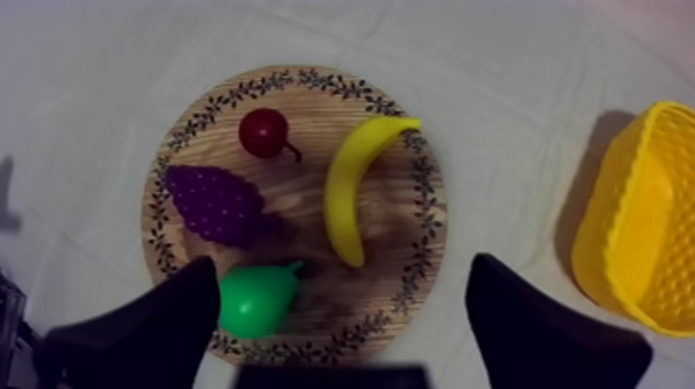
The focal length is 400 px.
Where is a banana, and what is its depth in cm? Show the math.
Pixel: (352, 186)
Opposite edges: (333, 247), (388, 116)
Size in the image = √((388 - 333)² + (247 - 116)²) = 142 px
True size ≈ 12.7 cm
Depth = focal length · true size / size in the image = 400 · 12.7 / 142 = 35.8 cm
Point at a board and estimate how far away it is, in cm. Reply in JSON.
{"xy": [419, 155], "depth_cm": 37.7}
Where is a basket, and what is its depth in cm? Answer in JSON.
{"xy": [641, 238], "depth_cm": 38.2}
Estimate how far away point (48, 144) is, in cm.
38.3
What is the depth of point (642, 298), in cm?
37.0
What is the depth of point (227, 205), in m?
0.332
